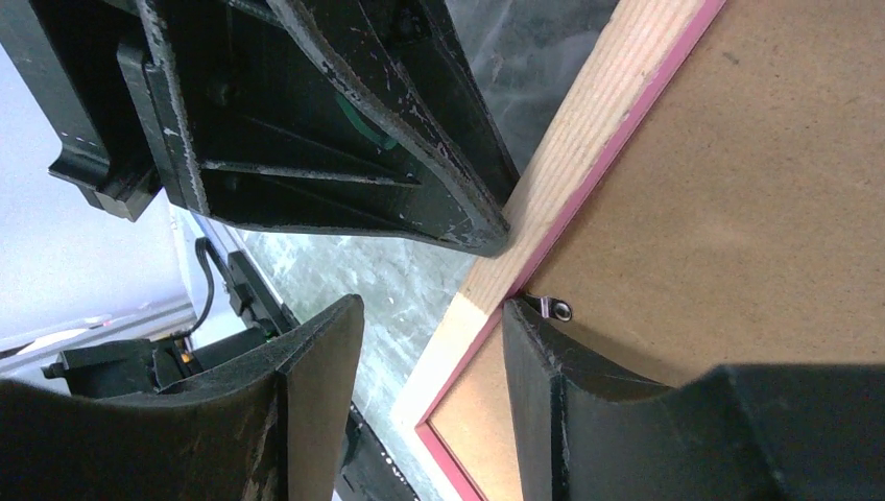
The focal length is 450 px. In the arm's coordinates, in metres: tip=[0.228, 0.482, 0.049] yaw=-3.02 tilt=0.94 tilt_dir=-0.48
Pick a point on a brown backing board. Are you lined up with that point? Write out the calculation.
Brown backing board: pixel (714, 265)
Spot straight below the gripper: (461, 293)
Gap right in the picture ≈ 0.071 m
Gap up in the picture ≈ 0.032 m
Picture right, in the arm's axes = (cos(yaw), sin(yaw)) = (cos(-3.02), sin(-3.02)) = (-0.993, -0.121)
Picture up, in the arm's axes = (-sin(yaw), cos(yaw)) = (0.121, -0.993)
Move = gap right * picture right + gap up * picture up = 0.071 * (-0.993, -0.121) + 0.032 * (0.121, -0.993) = (-0.067, -0.040) m
Goal = tip + move = (0.228, 0.482) + (-0.067, -0.040) = (0.161, 0.442) m
Length of the move = sqrt((-0.067)^2 + (-0.040)^2) = 0.078 m
Lined up (within 0.02 m)? 0.078 >= 0.02, so no
